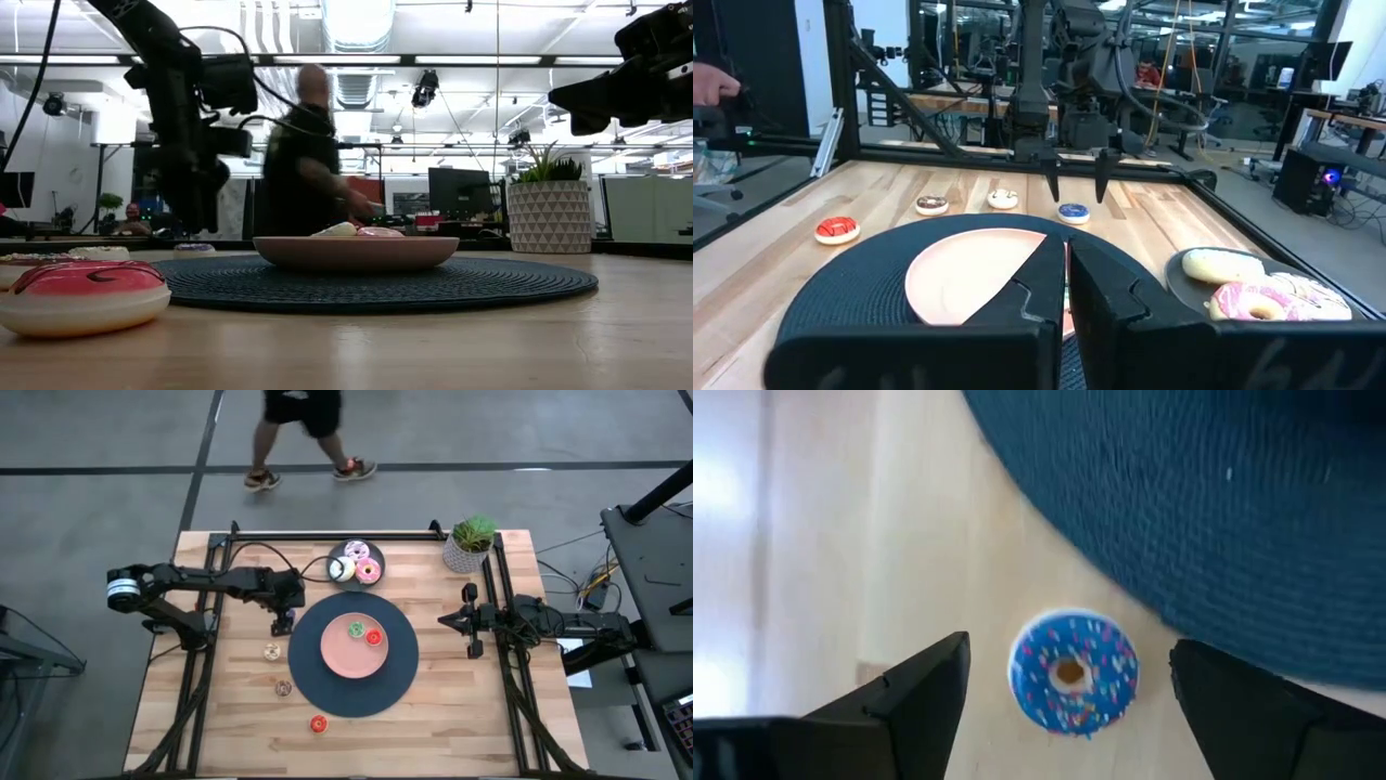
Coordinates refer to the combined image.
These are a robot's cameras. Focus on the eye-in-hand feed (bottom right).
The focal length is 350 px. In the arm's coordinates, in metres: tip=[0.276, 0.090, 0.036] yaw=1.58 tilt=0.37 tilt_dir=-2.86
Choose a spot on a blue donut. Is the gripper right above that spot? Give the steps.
Blue donut: pixel (1073, 674)
Going straight down, the gripper lands at: (1075, 643)
Offset right in the picture ≈ -0.001 m
Offset up in the picture ≈ -0.012 m
Picture right, in the arm's axes = (cos(yaw), sin(yaw)) = (cos(1.58), sin(1.58)) = (-0.009, 1.000)
Picture up, in the arm's axes = (-sin(yaw), cos(yaw)) = (-1.000, -0.009)
Move = offset right × picture right + offset up × picture up = -0.001 × (-0.009, 1.000) + (-0.012) × (-1.000, -0.009) = (0.012, -0.001) m
Goal = tip + move = (0.276, 0.090) + (0.012, -0.001) = (0.288, 0.089) m
Distance to move = √(0.012² + (-0.001)²) = 0.012 m
Lined up (within 0.02 m)? 0.012 < 0.02, so yes
